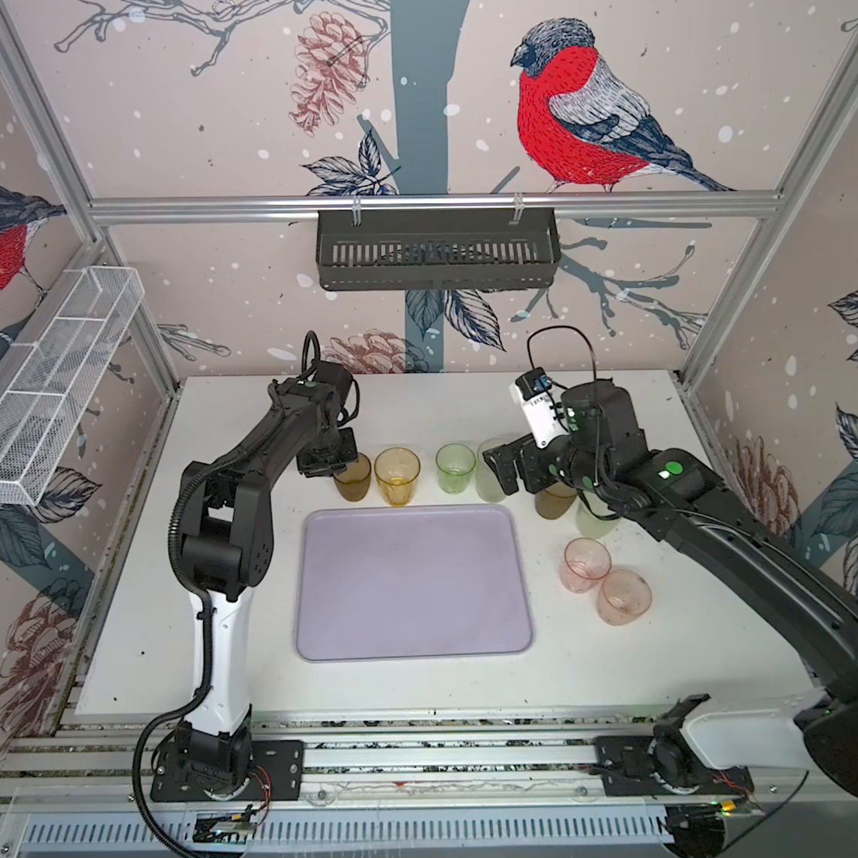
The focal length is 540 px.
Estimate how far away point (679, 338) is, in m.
1.197
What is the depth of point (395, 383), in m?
1.260
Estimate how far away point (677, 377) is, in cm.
126.0
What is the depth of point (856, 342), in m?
0.792
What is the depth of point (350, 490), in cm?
101.4
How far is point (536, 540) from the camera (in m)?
0.975
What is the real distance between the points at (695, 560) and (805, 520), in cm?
56.9
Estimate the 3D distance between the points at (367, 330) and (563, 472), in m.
0.655
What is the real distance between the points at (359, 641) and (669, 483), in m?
0.547
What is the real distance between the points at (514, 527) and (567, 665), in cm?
24.2
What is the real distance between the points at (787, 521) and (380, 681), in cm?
75.3
